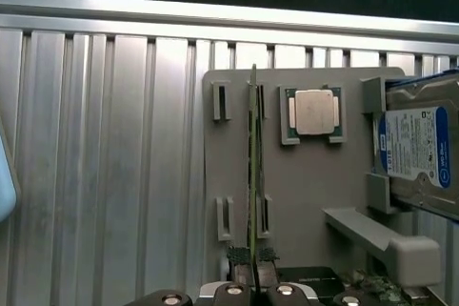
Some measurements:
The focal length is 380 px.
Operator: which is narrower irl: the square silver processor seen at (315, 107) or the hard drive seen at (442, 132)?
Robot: square silver processor
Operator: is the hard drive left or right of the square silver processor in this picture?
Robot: right
